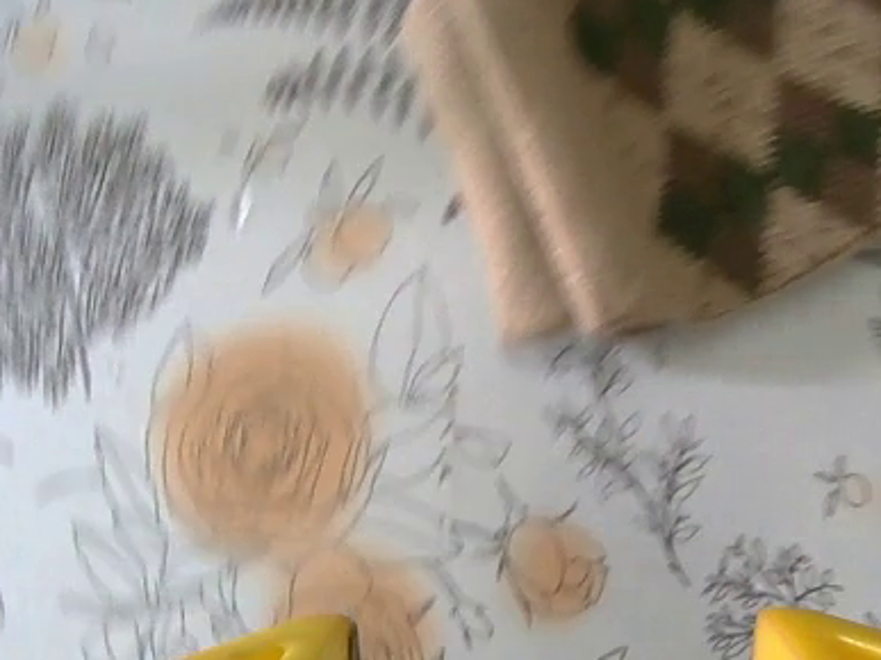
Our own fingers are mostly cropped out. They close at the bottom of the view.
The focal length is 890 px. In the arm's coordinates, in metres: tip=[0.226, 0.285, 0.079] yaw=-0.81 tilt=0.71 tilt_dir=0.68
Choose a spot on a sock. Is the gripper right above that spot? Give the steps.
Sock: at (859, 92)
Spot straight below the gripper: (528, 619)
Gap right in the picture ≈ 0.065 m
Gap up in the picture ≈ 0.098 m
Picture right, in the arm's axes = (cos(yaw), sin(yaw)) = (cos(-0.81), sin(-0.81)) = (0.689, -0.724)
Picture up, in the arm's axes = (-sin(yaw), cos(yaw)) = (0.724, 0.689)
Move = gap right * picture right + gap up * picture up = 0.065 * (0.689, -0.724) + 0.098 * (0.724, 0.689) = (0.116, 0.020) m
Goal = tip + move = (0.226, 0.285) + (0.116, 0.020) = (0.342, 0.305) m
Distance to move = sqrt(0.116^2 + 0.020^2) = 0.118 m
Lined up (within 0.02 m)? 0.118 >= 0.02, so no
